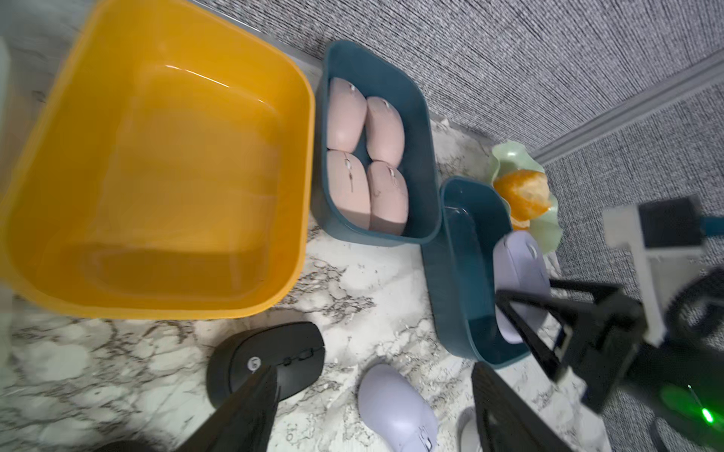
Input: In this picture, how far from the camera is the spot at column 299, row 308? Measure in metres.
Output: 0.256
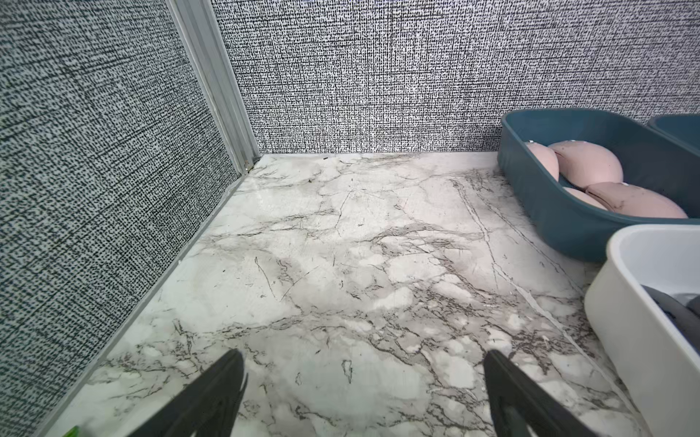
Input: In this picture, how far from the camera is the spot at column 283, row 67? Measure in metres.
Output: 0.414
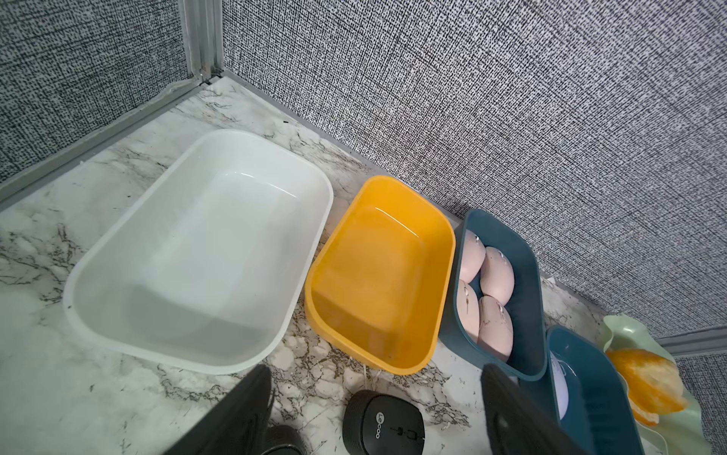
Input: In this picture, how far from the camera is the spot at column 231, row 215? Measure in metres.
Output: 0.321
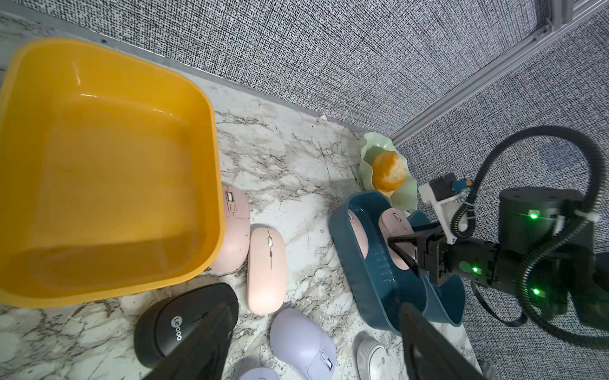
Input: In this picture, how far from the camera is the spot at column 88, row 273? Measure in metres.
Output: 0.199
